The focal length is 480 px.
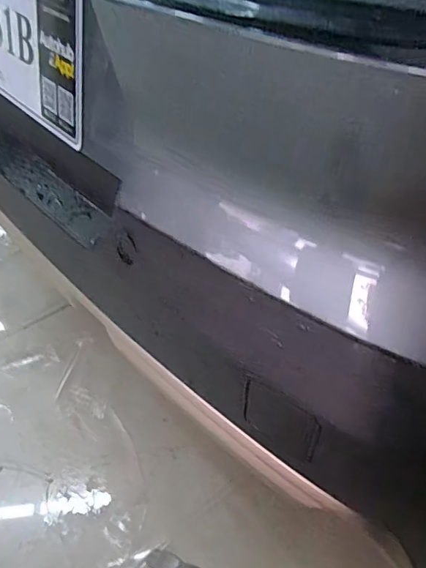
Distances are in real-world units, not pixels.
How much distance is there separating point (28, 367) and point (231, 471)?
1.657 ft

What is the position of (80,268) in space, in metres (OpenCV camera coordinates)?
(-0.135, -0.014, 0.487)

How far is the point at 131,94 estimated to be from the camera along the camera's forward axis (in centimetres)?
36.7

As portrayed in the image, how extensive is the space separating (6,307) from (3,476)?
473mm

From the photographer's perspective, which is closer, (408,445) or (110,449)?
(408,445)

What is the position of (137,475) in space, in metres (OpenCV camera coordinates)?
(-0.137, 0.349, 0.834)

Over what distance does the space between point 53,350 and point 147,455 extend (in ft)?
1.25

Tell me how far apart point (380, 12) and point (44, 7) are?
29.2cm

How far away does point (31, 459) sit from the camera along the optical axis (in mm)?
872

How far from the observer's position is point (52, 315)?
1.12 metres

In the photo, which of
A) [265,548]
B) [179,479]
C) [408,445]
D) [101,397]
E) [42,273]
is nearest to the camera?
[408,445]

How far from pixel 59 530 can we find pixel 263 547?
355 mm

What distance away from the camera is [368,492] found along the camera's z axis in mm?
418

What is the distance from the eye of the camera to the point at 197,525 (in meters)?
0.78

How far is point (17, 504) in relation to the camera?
2.689 ft

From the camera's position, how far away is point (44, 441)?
89.5 centimetres

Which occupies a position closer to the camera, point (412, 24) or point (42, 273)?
point (412, 24)

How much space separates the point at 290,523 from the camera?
763mm

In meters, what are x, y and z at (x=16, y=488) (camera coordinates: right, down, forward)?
(-0.365, 0.380, 0.837)

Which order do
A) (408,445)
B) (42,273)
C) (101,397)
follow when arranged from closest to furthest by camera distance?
1. (408,445)
2. (101,397)
3. (42,273)

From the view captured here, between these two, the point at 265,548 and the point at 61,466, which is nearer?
the point at 265,548

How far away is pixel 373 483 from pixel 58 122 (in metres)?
0.44

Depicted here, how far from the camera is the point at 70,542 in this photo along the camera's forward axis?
770mm
